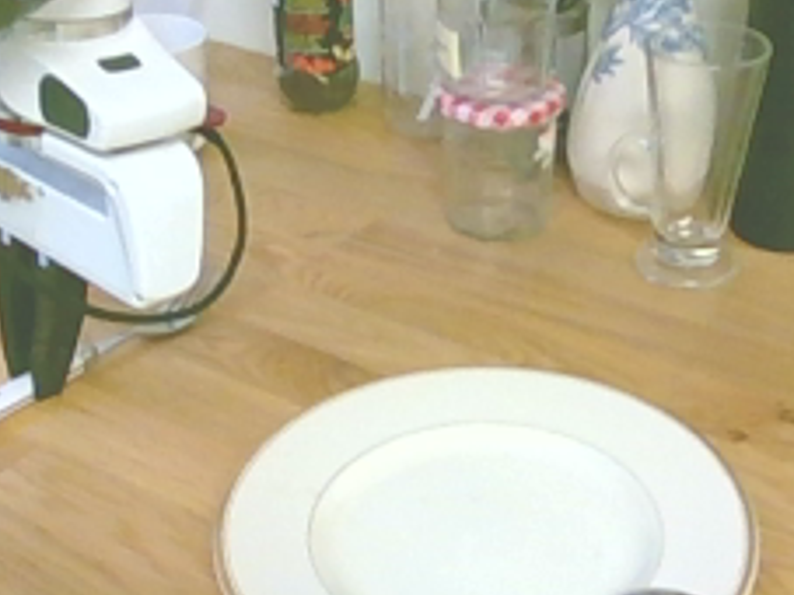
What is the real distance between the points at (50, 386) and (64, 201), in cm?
12.9
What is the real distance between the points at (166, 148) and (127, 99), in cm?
3.2
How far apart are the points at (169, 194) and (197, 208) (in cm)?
1.9
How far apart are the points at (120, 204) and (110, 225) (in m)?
0.023
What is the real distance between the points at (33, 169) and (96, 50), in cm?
7.4
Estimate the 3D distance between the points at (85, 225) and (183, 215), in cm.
5.0
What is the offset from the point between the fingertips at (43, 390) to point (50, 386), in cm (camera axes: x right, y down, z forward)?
0.8, -0.1, -1.3
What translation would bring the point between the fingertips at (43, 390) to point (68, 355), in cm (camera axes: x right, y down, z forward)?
1.9, -1.8, -1.8
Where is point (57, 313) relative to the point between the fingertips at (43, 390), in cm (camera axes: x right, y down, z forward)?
2.1, -3.7, -4.6
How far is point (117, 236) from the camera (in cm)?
64.6
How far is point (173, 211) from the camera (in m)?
0.643
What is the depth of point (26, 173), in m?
0.674
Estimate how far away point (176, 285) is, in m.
0.662
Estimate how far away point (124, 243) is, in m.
0.640
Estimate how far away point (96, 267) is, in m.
0.665
